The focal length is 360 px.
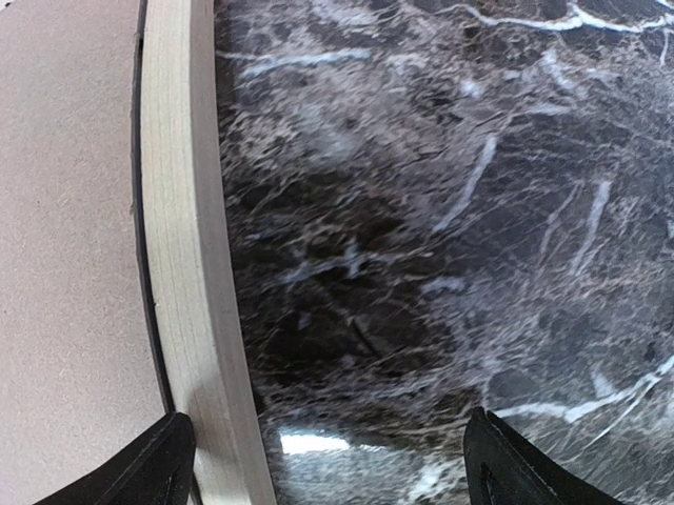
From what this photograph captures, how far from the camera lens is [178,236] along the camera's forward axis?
99 millimetres

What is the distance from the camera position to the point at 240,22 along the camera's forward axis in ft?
0.40

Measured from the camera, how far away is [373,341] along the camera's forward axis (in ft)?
0.39

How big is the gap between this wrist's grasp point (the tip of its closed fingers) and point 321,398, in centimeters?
2.5

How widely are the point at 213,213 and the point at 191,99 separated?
0.04 metres

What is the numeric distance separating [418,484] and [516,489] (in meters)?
0.06

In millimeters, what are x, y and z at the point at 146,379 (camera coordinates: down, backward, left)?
(46, -114, 65)

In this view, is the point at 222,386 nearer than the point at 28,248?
Yes

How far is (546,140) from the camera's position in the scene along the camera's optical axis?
0.11 m

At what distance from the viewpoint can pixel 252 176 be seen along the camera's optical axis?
12.1 centimetres

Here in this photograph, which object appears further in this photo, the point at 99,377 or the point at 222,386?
the point at 99,377

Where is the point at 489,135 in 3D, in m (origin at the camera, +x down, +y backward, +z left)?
(-0.042, -0.115, -0.058)

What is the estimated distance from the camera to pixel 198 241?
9.7 centimetres

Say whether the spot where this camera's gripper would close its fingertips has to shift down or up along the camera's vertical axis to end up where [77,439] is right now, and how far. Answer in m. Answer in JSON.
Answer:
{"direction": "down", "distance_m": 0.031}

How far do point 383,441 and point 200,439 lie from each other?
0.06 m

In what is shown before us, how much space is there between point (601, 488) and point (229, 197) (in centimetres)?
20.8

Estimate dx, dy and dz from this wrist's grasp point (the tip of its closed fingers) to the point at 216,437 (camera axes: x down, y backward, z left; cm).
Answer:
(0.4, -0.3, 3.4)

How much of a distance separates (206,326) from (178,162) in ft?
0.16

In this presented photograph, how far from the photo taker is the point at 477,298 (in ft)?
0.38

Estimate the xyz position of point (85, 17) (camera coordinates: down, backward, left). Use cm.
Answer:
(-11.6, -12.4, 11.9)

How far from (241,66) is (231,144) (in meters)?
0.03

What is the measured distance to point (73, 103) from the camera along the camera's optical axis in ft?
0.40

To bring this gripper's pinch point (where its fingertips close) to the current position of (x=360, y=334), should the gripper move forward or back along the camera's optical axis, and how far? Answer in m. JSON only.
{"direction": "forward", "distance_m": 0.024}

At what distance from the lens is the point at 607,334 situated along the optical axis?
0.363ft
